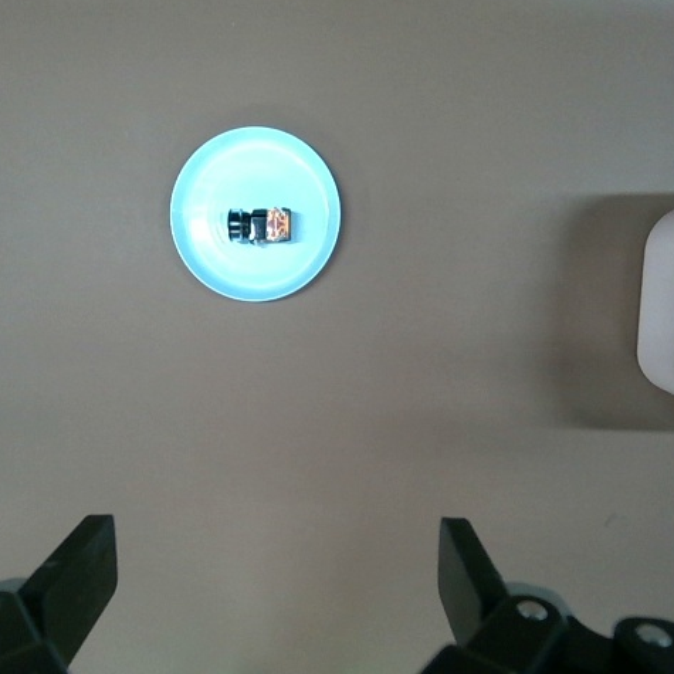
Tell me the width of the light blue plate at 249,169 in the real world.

18.4 centimetres

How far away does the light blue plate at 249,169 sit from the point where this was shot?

59.7 centimetres

